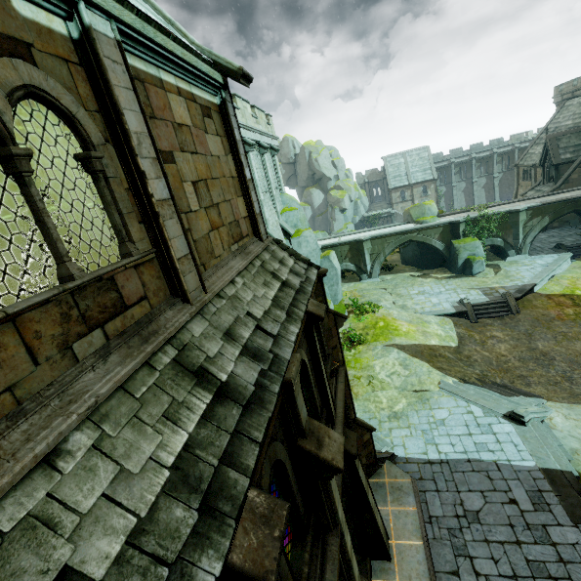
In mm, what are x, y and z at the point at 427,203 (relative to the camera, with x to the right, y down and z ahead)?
(14918, -9492, 33976)

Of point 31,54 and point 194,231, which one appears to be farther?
point 194,231

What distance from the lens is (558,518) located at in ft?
33.6

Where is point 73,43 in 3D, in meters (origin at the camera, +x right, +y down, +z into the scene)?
(-2.52, -2.87, 3.62)

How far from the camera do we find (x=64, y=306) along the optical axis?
120 inches

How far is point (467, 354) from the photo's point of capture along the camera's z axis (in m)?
20.2

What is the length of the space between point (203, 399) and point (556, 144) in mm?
46788

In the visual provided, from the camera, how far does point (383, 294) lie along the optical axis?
97.1ft

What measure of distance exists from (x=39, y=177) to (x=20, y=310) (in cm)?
992

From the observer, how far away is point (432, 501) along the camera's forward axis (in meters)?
11.7

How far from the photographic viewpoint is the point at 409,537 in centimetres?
1050

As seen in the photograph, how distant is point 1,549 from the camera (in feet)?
6.48

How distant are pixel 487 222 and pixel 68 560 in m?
35.9

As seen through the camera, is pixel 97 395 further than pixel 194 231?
No

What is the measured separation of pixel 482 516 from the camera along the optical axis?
10.8 m

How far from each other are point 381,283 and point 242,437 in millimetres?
31254

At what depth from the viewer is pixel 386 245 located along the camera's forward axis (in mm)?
32835

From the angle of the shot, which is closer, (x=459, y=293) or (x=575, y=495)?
(x=575, y=495)

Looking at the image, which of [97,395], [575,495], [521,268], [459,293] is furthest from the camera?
[521,268]

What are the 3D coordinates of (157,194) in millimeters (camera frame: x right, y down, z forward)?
(-1892, -1365, 4455)

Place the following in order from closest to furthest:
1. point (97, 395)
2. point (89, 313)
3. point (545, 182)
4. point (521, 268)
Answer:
point (97, 395) < point (89, 313) < point (521, 268) < point (545, 182)

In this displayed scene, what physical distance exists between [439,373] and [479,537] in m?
8.74

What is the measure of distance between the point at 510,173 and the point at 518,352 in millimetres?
55643
